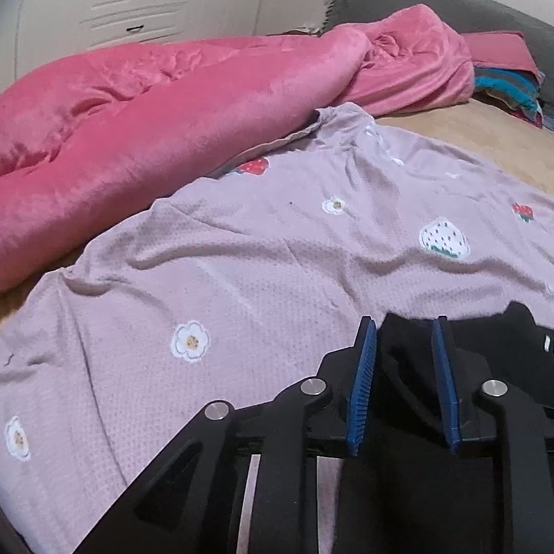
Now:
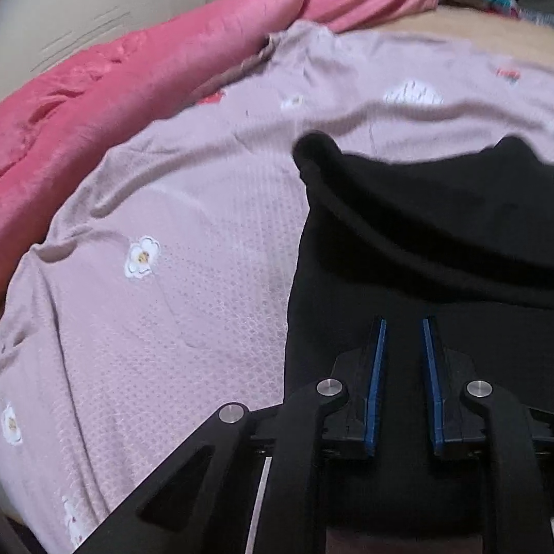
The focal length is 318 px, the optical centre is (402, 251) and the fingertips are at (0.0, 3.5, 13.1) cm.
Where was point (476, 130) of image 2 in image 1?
[490, 287]
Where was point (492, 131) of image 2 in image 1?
[502, 290]
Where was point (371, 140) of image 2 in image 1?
[407, 289]
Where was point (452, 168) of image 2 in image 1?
[466, 330]
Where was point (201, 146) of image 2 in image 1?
[252, 241]
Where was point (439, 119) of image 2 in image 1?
[463, 272]
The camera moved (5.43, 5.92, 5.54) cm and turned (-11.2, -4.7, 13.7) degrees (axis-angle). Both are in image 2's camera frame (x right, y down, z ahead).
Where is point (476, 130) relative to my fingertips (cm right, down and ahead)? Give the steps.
In image 1: (490, 287)
Lens distortion: too large to triangulate
Estimated depth ~ 27.1 cm
Right of the camera ~ 6.8 cm
Down from the camera ~ -11.1 cm
From the fingertips = (right, down, depth) - fingertips = (6.8, -11.1, 27.1) - (0.0, 3.5, 13.1) = (6.8, -14.6, 14.0) cm
Would the fingertips close on that exact spot? no
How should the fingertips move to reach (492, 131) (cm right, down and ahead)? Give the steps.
In image 1: (502, 290)
Lens distortion: too large to triangulate
Estimated depth ~ 27.4 cm
Right of the camera ~ 8.4 cm
Down from the camera ~ -11.2 cm
From the fingertips = (right, down, depth) - fingertips = (8.4, -11.2, 27.4) - (0.0, 3.5, 13.1) = (8.4, -14.7, 14.3) cm
Would the fingertips close on that exact spot? no
